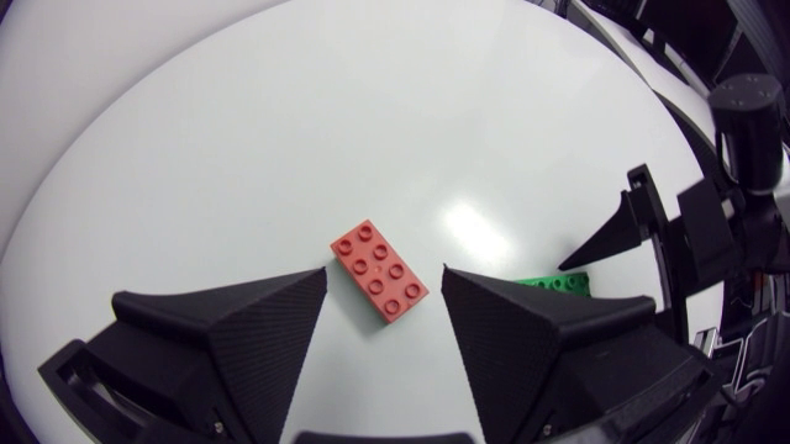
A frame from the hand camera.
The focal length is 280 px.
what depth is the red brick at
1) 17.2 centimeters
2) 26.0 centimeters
1)
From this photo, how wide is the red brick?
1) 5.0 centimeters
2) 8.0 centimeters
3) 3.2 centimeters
3)
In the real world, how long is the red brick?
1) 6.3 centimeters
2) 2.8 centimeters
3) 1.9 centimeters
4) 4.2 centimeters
1)
